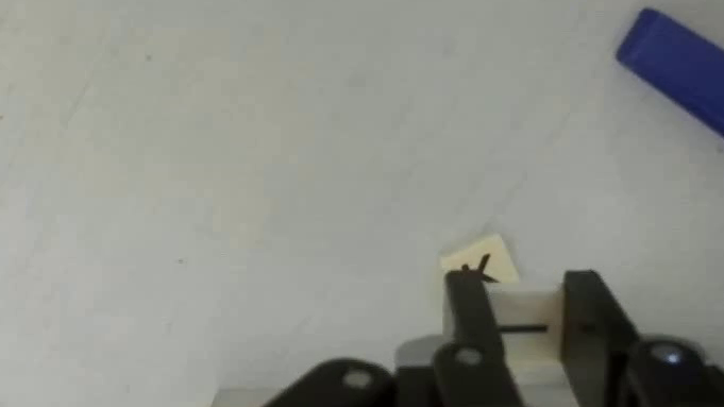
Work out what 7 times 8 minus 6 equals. 7 times 8 minus 6 equals 50.
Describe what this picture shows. A dark two-fingered gripper is around a pale block with a black line on it, above a whitish surface with a cream tile bearing black marks and a blue object nearby.
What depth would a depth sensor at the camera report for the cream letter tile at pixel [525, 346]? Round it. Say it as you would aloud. Seventeen centimetres
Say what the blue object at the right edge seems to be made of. It seems to be made of plastic.
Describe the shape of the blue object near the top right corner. Long and rectangular with rounded corners
